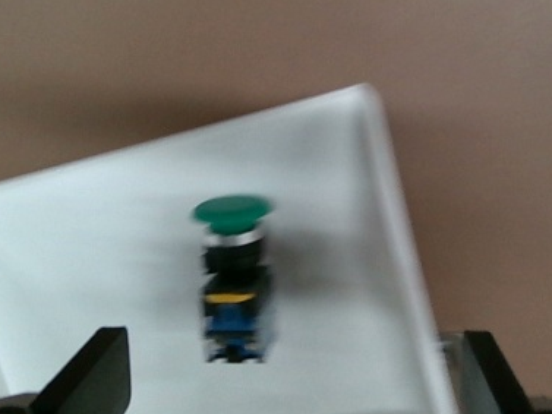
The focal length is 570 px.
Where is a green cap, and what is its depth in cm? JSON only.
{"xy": [236, 214], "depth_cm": 31.5}
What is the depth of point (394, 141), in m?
0.36
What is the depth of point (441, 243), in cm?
37.4
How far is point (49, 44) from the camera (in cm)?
38.0
